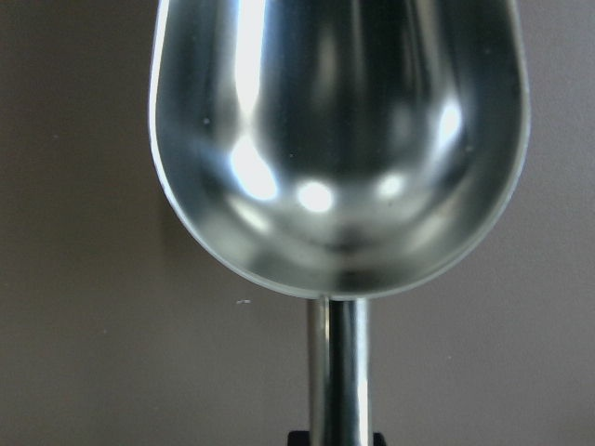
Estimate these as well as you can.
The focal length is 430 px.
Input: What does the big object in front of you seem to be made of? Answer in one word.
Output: Metal
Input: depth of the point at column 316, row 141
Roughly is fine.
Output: The point at column 316, row 141 sits about 13 cm away.
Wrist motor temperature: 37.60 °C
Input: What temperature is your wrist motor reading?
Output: My wrist motor is reading 37.60 °C.
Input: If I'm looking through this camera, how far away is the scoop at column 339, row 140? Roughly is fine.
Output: 13 cm.
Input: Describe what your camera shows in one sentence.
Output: A shiny silver scoop with a rounded bowl and a narrow handle is seen close up against a plain, dark greyish-brown surface.
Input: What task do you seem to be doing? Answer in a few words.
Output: Possibly scooping something
